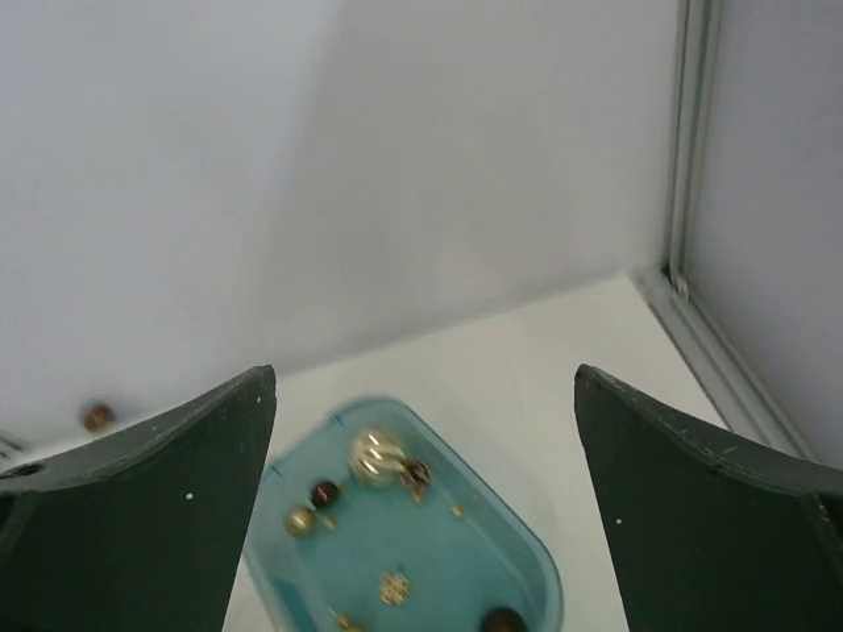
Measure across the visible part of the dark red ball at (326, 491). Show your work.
Actual size ~ 3.8 cm
Opposite edges: (313, 505), (335, 483)
Size in the image = sqrt((335 - 313)**2 + (505 - 483)**2) = 31 px
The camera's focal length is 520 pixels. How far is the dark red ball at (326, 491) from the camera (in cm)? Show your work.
Distance from the camera = focal length * actual size / size in the image = 520 * 3.8 / 31 = 63.7 cm
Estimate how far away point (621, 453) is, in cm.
11.3
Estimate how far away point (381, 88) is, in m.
0.573
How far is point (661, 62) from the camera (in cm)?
59.2
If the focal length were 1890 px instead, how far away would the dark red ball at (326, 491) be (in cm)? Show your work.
Distance from the camera = focal length * actual size / size in the image = 1890 * 3.8 / 31 = 231.7 cm
